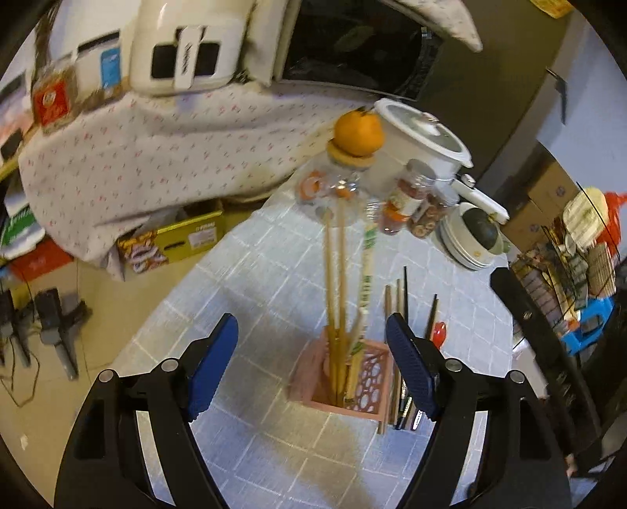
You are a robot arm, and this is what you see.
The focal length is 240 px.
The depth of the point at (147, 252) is 0.483 meters.
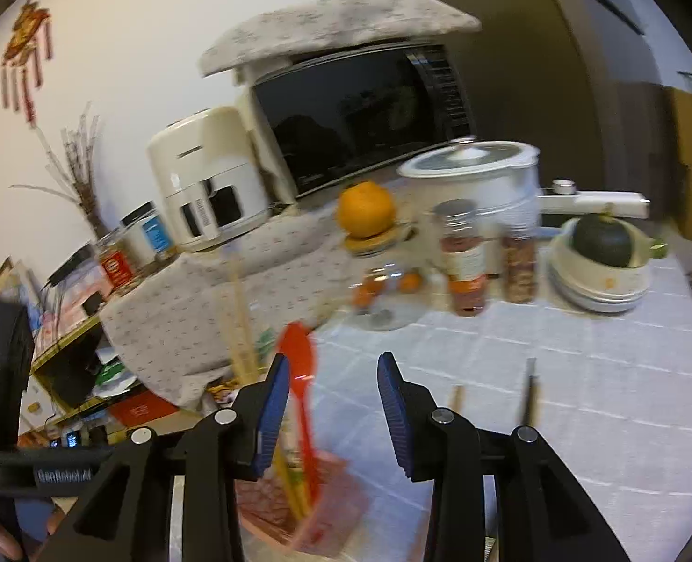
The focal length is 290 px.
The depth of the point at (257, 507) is 0.167 meters.
